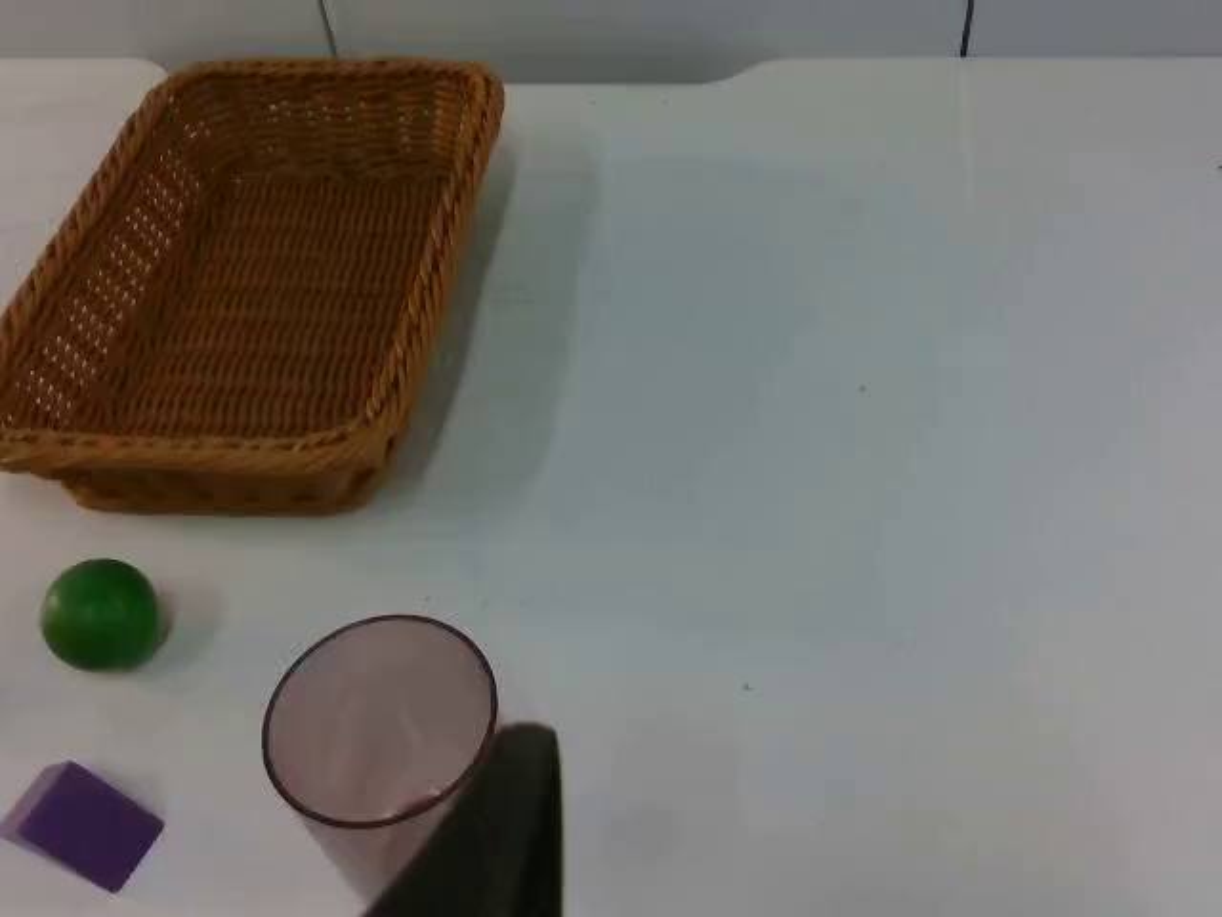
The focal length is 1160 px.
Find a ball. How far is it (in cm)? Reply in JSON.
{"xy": [102, 614], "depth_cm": 45.3}
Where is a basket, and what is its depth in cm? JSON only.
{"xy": [191, 455], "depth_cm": 45.8}
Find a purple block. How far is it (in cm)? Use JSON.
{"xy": [81, 826], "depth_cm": 41.3}
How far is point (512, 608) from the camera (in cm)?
48.0
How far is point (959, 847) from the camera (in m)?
0.402
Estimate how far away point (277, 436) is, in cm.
54.5
